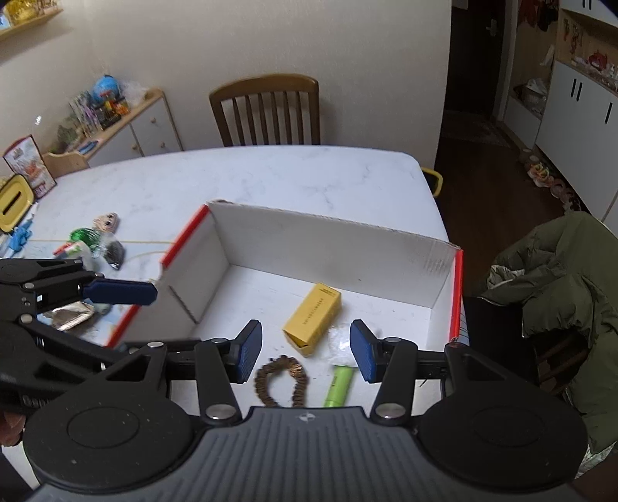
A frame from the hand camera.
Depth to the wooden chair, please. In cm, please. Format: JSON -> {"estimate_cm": 97.4}
